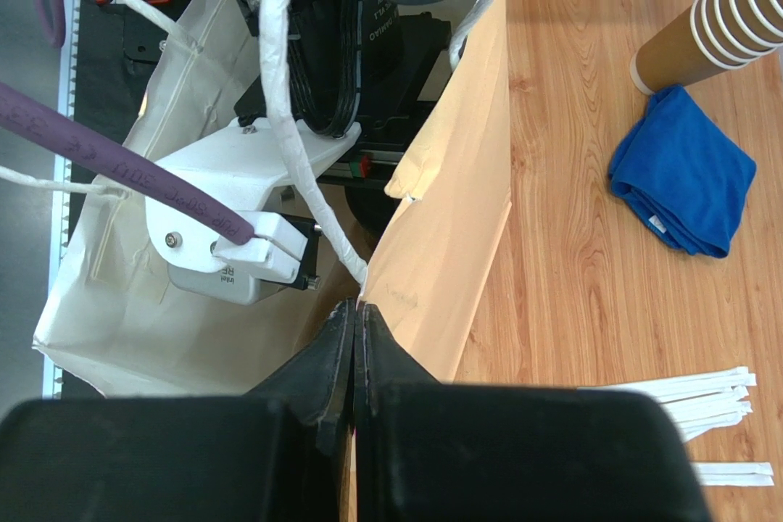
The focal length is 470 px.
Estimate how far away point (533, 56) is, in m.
0.533
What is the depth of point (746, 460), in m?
0.537
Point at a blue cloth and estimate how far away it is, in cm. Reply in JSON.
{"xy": [680, 171], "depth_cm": 52.3}
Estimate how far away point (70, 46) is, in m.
0.399
